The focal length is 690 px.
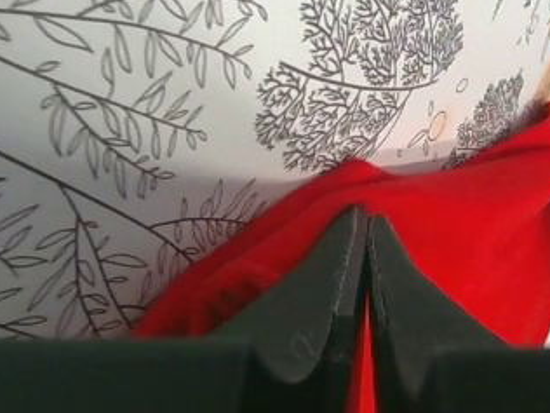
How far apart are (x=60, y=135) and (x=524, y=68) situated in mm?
172

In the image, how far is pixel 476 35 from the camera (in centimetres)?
17.6

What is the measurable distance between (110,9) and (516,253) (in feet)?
0.664

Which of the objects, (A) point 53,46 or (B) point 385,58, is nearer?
(A) point 53,46

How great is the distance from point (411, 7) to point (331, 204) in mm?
46

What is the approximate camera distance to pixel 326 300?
0.093 metres

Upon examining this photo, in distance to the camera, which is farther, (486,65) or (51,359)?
(486,65)

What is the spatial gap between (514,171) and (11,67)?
6.69 inches

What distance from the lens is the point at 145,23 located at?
93 mm

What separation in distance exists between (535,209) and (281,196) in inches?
4.76

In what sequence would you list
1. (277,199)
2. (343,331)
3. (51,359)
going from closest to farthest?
(51,359) < (343,331) < (277,199)

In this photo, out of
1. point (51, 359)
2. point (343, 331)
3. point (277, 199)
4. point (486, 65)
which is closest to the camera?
point (51, 359)

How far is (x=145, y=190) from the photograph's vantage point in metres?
0.109

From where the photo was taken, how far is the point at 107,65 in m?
0.092

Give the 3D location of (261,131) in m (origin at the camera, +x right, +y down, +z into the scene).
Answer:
(-0.002, -0.014, 0.124)

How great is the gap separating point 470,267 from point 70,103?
0.447ft

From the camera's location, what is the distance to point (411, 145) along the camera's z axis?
0.176 m

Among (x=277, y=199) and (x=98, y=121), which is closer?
(x=98, y=121)

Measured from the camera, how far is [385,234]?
0.404ft

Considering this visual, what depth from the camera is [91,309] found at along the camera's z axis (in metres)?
0.112

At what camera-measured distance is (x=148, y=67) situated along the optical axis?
9.7 centimetres

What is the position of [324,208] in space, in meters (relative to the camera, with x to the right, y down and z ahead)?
(0.011, 0.000, 0.143)

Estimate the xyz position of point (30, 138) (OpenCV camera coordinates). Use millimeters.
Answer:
(-30, -9, 89)
